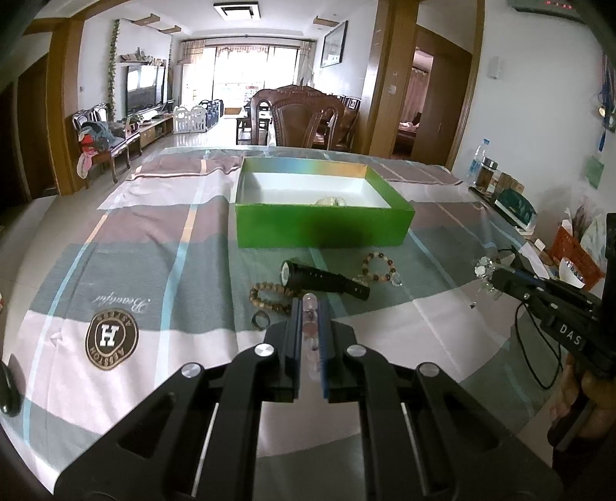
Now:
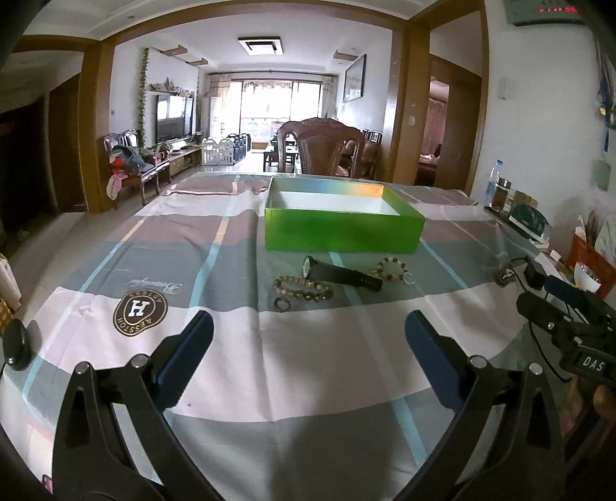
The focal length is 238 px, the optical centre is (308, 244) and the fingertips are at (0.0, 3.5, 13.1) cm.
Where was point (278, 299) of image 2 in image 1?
[256, 314]
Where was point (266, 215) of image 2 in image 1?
[238, 209]
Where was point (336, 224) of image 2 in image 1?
[317, 218]
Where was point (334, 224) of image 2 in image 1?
[315, 218]
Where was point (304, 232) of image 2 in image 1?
[280, 227]
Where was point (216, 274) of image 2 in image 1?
[186, 283]
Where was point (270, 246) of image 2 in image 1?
[243, 242]
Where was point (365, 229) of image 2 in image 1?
[349, 222]
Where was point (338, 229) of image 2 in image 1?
[319, 223]
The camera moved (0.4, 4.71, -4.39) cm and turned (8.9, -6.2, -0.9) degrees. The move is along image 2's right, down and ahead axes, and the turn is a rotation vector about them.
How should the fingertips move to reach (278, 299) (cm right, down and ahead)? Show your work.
Same point in image 1: (256, 314)
Lens distortion: small
Corrected for the turn = (256, 314) rotated by (-8.9, 6.2, 0.9) degrees = (279, 354)
Parallax in y = 354 - 299 = 55 px
Pixels from centre = 354 - 244 = 110 px
Depth = (focal length × move down - pixels from centre × move ahead) / parallax = (238 × 4.71 - 110 × (-4.39)) / 55 = (1120.98 - (-482.9)) / 55 = 1603.88 / 55 = 29.2 cm
Right of the camera ≈ -3.7 cm
Down from the camera ≈ 6.9 cm
From the fingertips = (right, down, depth) - fingertips = (-3.7, 6.9, 29.2) - (0.0, 3.5, 13.1) = (-3.7, 3.4, 16.1) cm
If I closed now, would that point be between the fingertips? no
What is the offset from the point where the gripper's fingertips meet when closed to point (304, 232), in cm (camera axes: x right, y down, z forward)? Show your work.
Same point in image 1: (280, 227)
Lens distortion: small
Corrected for the turn = (280, 227) rotated by (-8.9, 6.2, 0.9) degrees = (306, 264)
Parallax in y = 264 - 232 = 32 px
Pixels from centre = 264 - 244 = 20 px
Depth = (focal length × move down - pixels from centre × move ahead) / parallax = (238 × 4.71 - 20 × (-4.39)) / 32 = (1120.98 - (-87.8)) / 32 = 1208.78 / 32 = 37.8 cm
Right of the camera = (x - centre x) × depth / focal length = (304 - 308) × 37.8 / 238 = -0.6 cm
Down from the camera = (y - centre y) × depth / focal length = (232 - 244) × 37.8 / 238 = -1.9 cm
From the fingertips = (right, down, depth) - fingertips = (-0.6, -1.9, 37.8) - (0.0, 3.5, 13.1) = (-0.6, -5.4, 24.7) cm
If I closed now, would that point be between the fingertips? no
